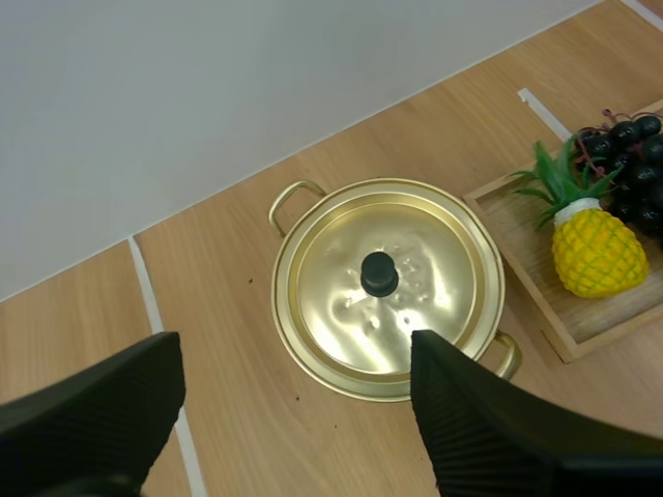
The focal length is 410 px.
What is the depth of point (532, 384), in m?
0.32
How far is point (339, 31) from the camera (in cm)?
34.3
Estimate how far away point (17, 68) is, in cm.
26.1
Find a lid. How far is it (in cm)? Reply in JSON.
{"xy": [425, 321], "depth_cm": 27.6}
